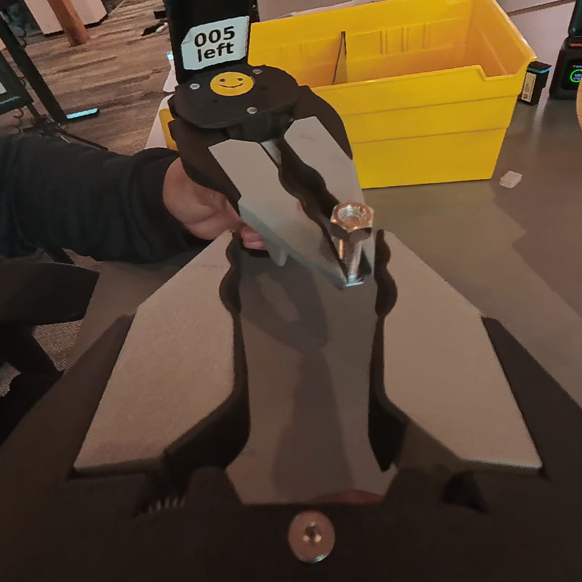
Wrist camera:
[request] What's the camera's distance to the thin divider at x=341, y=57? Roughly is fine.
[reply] Roughly 15 inches.
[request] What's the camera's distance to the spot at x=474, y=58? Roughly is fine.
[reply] Roughly 15 inches.
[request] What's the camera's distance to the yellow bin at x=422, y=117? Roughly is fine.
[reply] Roughly 11 inches.
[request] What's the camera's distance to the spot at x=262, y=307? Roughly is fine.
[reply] Roughly 11 inches.
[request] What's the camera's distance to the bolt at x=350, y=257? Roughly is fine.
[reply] Roughly 7 inches.
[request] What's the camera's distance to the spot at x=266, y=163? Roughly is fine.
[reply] Roughly 8 inches.
